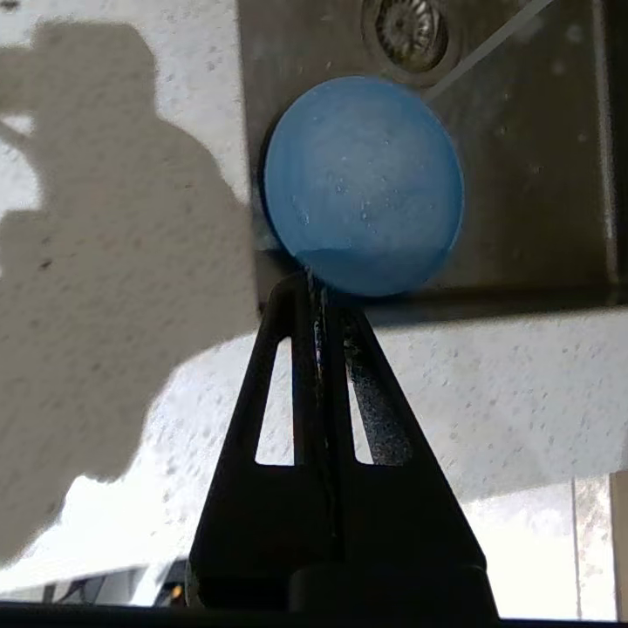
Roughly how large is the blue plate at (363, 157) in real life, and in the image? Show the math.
Physical size ≈ 19.9 cm
Edges: (363, 77), (363, 295)
Apparent size = 295 − 77 = 218 px
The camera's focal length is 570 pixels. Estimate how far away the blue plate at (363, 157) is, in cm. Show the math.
Distance = focal length × physical size / apparent size = 570 × 19.9 / 218 = 52.0 cm
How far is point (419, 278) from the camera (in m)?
0.527
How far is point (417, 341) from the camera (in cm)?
30.3
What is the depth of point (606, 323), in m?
0.343
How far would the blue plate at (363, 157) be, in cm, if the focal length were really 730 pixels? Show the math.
Distance = focal length × physical size / apparent size = 730 × 19.9 / 218 = 66.6 cm
